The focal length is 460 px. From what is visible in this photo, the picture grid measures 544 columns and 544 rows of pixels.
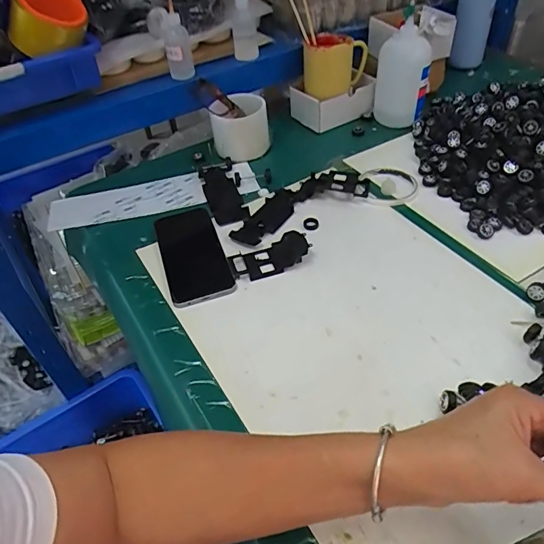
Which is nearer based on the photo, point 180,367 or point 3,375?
point 180,367

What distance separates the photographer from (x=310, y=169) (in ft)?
2.194

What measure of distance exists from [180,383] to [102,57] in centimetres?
50.2

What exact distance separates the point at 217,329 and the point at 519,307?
32.0 centimetres

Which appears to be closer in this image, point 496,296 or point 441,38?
point 496,296

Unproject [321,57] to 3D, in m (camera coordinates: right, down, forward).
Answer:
(0.078, -0.335, 0.714)

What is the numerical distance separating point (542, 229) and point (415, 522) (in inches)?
15.25

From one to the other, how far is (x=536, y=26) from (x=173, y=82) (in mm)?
878

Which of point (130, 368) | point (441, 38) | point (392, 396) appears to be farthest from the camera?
point (130, 368)

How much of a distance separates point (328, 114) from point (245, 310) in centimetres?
40.3

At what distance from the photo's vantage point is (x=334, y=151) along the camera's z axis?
72.0cm

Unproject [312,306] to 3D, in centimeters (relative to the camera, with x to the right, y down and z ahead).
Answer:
(4.4, 3.7, 49.6)

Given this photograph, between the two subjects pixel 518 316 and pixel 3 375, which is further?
pixel 3 375

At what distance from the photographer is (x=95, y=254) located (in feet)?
2.152

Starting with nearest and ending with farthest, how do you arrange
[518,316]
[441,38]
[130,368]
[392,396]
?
[392,396], [518,316], [441,38], [130,368]

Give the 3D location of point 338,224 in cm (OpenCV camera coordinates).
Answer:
(8.5, -6.0, 58.7)

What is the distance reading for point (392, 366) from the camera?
1.449 feet

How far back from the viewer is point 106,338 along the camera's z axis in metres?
0.942

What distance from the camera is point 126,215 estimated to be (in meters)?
0.648

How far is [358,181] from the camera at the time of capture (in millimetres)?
633

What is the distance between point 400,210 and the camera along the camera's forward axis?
61.4 cm

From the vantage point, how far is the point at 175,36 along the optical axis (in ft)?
2.094

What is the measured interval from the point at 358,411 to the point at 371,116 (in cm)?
54.1
